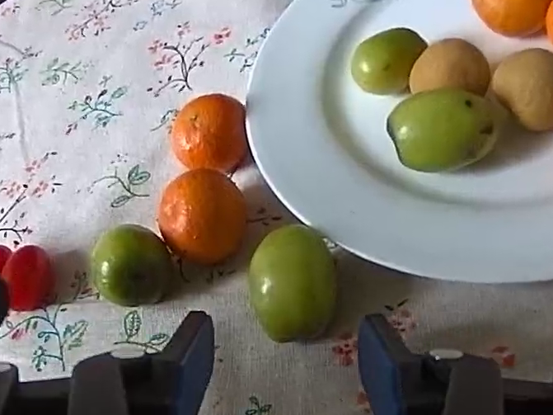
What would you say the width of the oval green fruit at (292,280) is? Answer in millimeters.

~27 millimeters.

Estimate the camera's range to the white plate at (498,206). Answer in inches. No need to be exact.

~7 inches.

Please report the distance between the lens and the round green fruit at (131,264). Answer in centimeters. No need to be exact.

~20 centimeters.

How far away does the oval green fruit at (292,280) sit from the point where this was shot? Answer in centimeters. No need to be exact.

~18 centimeters.

